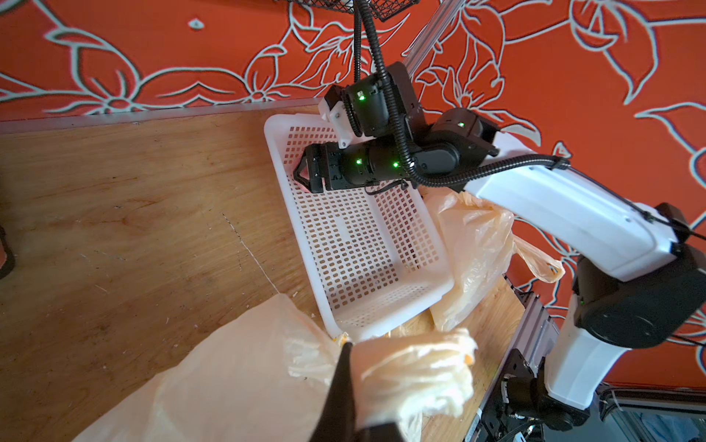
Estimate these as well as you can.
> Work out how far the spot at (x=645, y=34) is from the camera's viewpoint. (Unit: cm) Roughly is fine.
45
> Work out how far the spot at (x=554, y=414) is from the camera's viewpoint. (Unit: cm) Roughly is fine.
43
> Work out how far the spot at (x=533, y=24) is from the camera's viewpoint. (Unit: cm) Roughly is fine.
55
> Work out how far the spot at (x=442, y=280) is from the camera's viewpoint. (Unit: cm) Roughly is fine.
43
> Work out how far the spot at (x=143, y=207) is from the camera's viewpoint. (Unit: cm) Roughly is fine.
35
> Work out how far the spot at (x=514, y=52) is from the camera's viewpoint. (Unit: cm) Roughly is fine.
59
